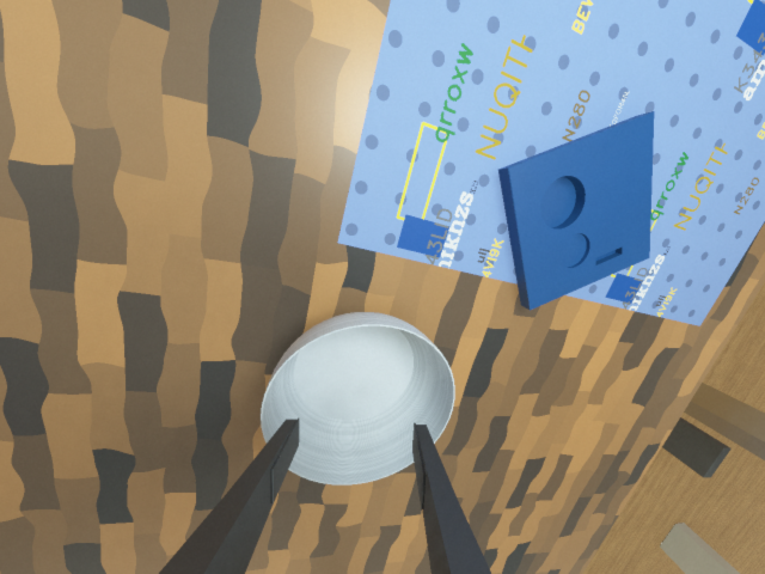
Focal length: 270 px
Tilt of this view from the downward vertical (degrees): 22
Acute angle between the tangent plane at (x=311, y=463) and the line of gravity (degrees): 5
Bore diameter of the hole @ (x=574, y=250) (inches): 1.2
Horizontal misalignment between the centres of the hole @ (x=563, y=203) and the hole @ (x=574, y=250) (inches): 1.7
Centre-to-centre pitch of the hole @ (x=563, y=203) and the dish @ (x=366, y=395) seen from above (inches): 8.5
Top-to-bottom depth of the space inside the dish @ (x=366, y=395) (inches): 1.9
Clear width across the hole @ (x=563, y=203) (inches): 1.6
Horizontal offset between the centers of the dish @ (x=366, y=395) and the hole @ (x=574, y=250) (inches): 8.3
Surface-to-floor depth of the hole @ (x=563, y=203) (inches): 0.3
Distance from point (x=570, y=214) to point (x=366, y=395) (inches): 9.2
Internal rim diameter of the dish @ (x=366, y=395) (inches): 5.3
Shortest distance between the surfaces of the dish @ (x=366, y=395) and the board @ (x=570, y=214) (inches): 3.8
